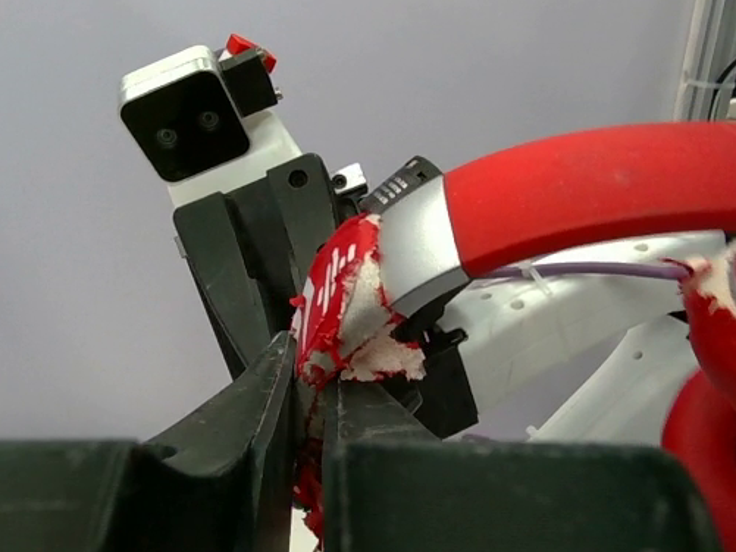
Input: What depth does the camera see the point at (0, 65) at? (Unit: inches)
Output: 22.0 inches
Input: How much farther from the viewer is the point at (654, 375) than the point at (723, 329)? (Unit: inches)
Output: 10.1 inches
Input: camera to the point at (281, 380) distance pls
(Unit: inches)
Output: 4.2 inches
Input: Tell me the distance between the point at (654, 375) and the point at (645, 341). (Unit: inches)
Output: 1.1 inches
